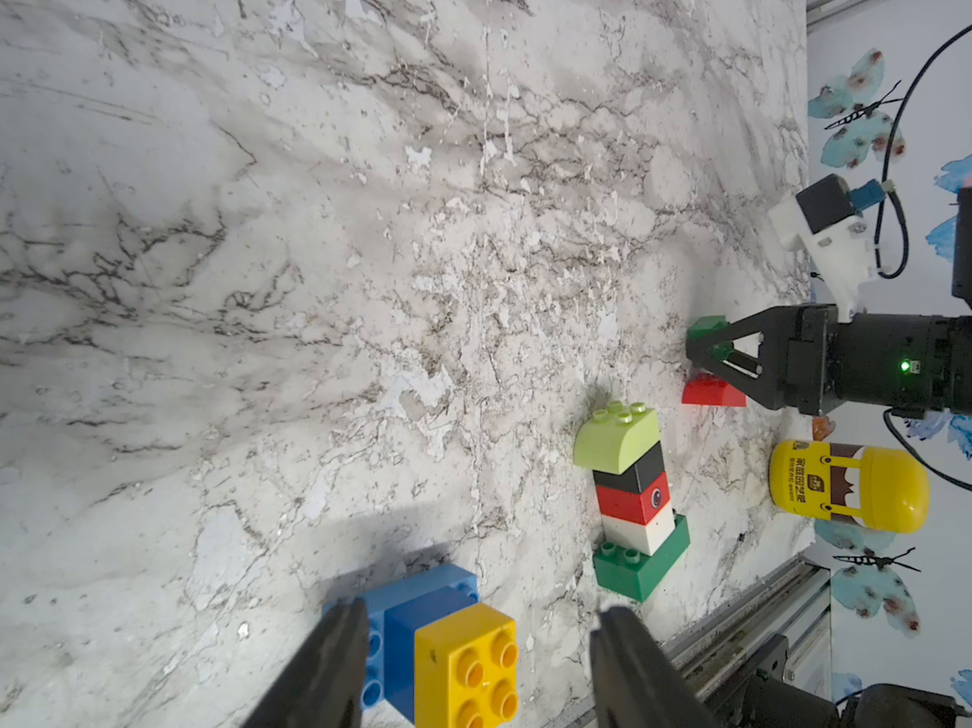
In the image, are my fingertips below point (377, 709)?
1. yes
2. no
2
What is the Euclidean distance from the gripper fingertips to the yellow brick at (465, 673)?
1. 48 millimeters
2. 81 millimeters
2
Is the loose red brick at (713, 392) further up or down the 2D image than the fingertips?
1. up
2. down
1
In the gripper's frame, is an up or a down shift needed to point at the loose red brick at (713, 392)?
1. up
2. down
2
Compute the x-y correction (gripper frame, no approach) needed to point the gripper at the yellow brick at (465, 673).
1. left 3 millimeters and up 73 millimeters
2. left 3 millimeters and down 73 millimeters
2
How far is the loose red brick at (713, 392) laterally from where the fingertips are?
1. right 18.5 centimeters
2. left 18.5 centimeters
1
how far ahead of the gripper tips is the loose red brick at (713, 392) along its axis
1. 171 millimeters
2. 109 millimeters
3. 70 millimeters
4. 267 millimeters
4
